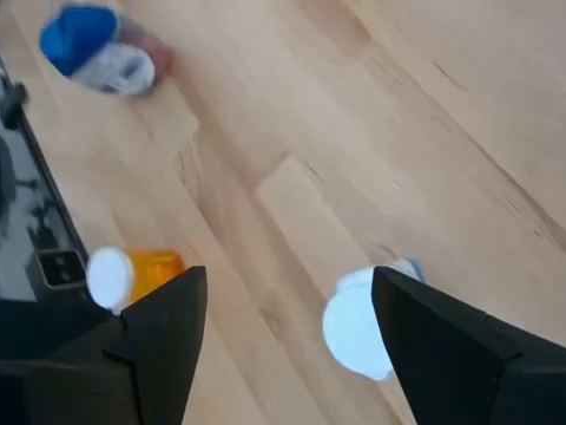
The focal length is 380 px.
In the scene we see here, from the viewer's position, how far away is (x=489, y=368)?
0.063m

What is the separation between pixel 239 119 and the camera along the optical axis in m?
0.307

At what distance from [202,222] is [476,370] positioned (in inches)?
10.83

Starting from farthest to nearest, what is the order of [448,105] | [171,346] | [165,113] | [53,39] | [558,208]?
[165,113]
[53,39]
[448,105]
[558,208]
[171,346]

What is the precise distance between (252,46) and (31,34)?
1.144 feet

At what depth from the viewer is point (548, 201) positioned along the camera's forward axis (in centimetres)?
21.3

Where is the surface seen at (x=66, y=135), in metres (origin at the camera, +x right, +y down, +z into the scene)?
(-0.247, -0.088, 0.418)

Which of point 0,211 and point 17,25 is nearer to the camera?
point 17,25

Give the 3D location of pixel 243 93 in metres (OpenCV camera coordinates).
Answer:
(-0.032, -0.096, 0.307)

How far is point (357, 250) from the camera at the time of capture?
259 millimetres

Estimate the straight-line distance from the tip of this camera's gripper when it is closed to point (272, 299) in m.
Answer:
0.183

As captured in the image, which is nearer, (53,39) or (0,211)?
(53,39)

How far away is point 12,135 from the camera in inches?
18.58

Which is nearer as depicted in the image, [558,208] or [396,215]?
[558,208]

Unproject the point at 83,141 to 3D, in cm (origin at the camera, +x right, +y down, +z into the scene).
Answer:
(-21.9, -7.8, 40.3)

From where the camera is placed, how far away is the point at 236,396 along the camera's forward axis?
0.977ft

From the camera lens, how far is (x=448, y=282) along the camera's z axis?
233mm

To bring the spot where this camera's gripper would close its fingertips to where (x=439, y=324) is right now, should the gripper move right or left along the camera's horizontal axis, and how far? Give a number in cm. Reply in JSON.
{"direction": "right", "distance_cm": 2.7}

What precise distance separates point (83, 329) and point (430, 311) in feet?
1.286

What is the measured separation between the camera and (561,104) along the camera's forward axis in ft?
0.698

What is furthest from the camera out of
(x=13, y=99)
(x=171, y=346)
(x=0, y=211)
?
(x=0, y=211)

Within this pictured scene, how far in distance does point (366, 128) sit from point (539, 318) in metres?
0.148

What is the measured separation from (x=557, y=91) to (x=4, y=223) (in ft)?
5.055

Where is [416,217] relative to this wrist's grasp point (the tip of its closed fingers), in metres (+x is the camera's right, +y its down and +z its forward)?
(0.080, -0.016, 0.134)

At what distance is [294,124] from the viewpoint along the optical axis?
0.285m

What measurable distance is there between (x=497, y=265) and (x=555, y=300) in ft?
0.104

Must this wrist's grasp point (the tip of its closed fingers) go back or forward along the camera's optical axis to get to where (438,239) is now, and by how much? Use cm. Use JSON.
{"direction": "forward", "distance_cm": 12.8}
